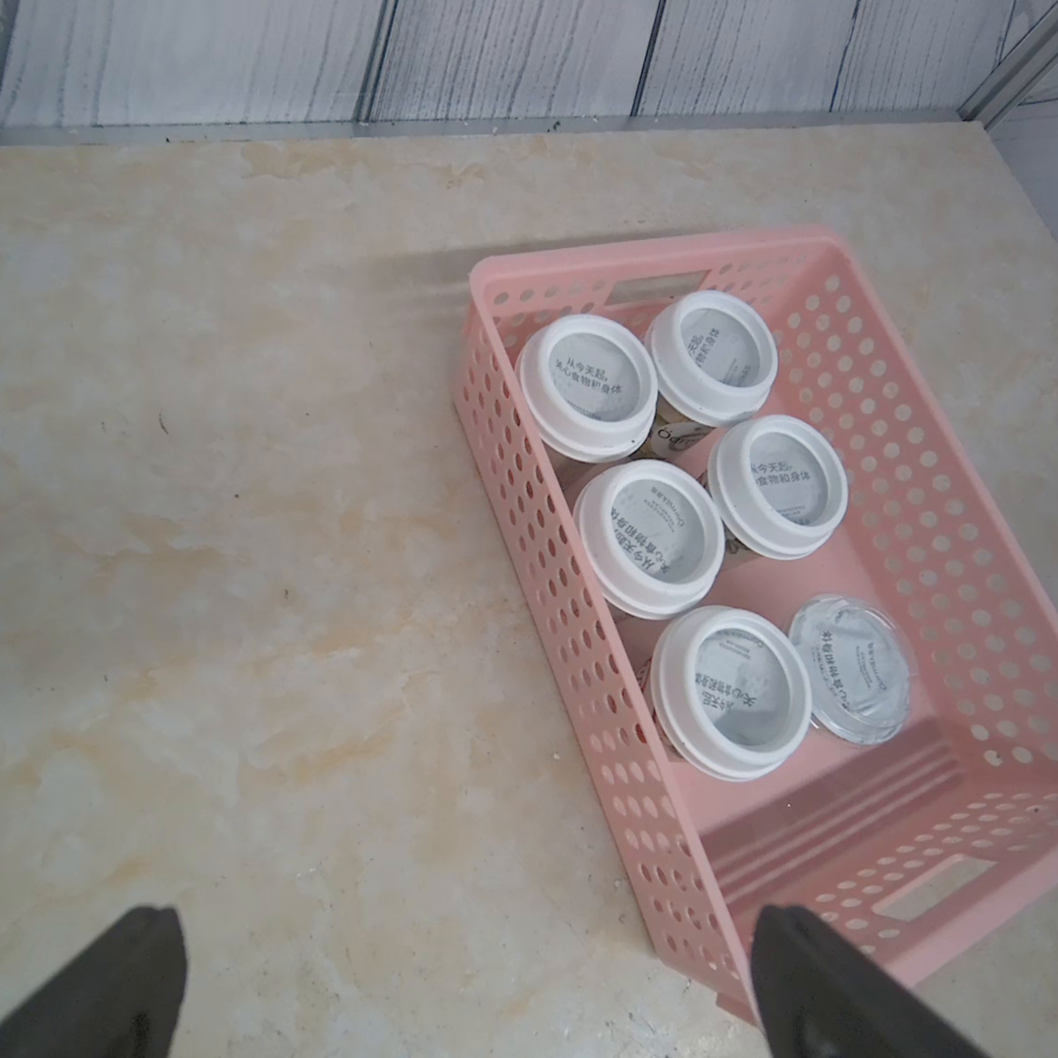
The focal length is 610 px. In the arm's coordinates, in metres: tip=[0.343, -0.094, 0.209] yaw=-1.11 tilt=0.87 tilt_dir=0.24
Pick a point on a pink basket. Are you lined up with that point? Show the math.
Pink basket: pixel (924, 530)
Where the gripper would land, going straight down: (339, 857)
Error right in the picture ~ 0.319 m
Error up in the picture ~ 0.159 m
Picture right, in the arm's axes = (cos(yaw), sin(yaw)) = (cos(-1.11), sin(-1.11)) = (0.445, -0.896)
Picture up, in the arm's axes = (-sin(yaw), cos(yaw)) = (0.896, 0.445)
Move = error right * picture right + error up * picture up = 0.319 * (0.445, -0.896) + 0.159 * (0.896, 0.445) = (0.284, -0.215) m
Target = tip + move = (0.343, -0.094) + (0.284, -0.215) = (0.627, -0.309) m
Length of the move = sqrt(0.284**2 + (-0.215)**2) = 0.356 m
Lined up (within 0.02 m)? 0.356 >= 0.02, so no
